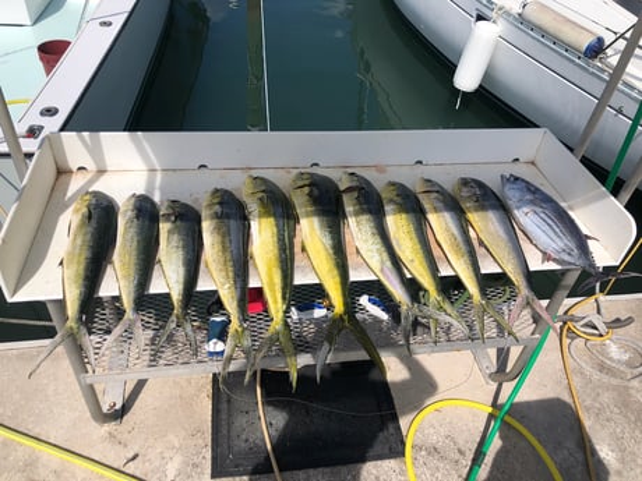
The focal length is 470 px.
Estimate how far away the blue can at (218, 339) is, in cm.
255.3
